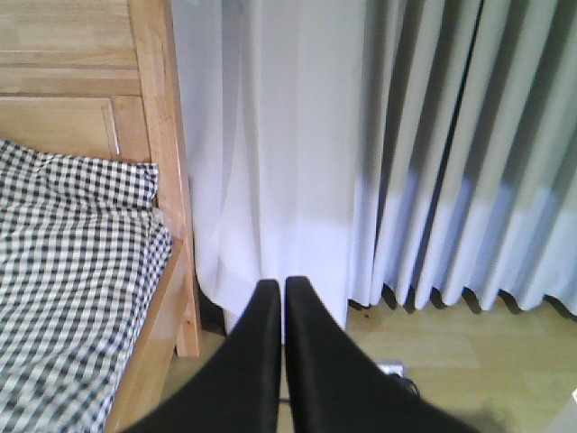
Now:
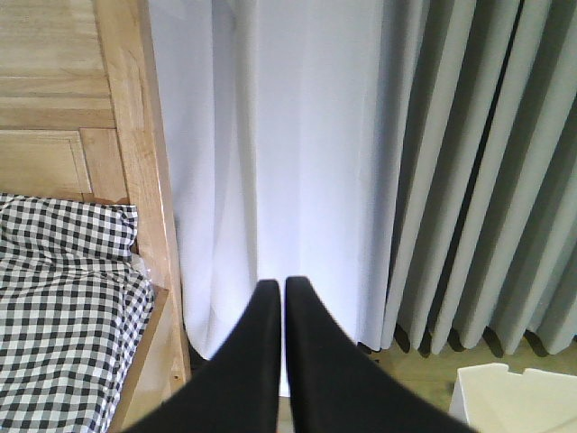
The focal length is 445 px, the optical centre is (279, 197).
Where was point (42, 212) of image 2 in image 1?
[78, 167]
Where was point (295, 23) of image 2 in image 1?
[292, 7]
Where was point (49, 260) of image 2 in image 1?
[84, 206]
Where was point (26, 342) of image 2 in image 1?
[72, 264]
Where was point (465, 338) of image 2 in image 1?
[446, 296]
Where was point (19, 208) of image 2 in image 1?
[59, 164]
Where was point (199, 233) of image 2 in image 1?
[209, 192]
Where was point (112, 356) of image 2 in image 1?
[142, 277]
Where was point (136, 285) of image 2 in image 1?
[157, 230]
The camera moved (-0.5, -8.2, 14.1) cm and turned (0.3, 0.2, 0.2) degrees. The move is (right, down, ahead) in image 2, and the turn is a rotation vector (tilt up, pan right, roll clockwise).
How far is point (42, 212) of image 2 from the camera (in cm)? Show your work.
Match in image 1: (78, 167)
Lens distortion: small
Without the rotation = (78, 167) rotated by (-0.3, -0.2, -0.2) degrees = (76, 170)
Shift in y = 170 - 212 = -42 px
Pixels from centre = 170 - 197 = -27 px
Depth = (focal length · move down - pixels from centre · move ahead) / shift = (445 · (-8.2) - (-27) · 14.1) / (-42) = (-3649 - (-380.7)) / (-42) = -3268.3 / (-42) = 77.8 cm
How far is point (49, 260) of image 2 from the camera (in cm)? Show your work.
Match in image 1: (84, 206)
Lens distortion: small
Without the rotation = (84, 206) rotated by (-0.3, -0.2, -0.2) degrees = (82, 209)
Shift in y = 209 - 260 = -51 px
Pixels from centre = 209 - 197 = 12 px
Depth = (focal length · move down - pixels from centre · move ahead) / shift = (445 · (-8.2) - 12 · 14.1) / (-51) = (-3649 - 169.2) / (-51) = -3818.2 / (-51) = 74.9 cm
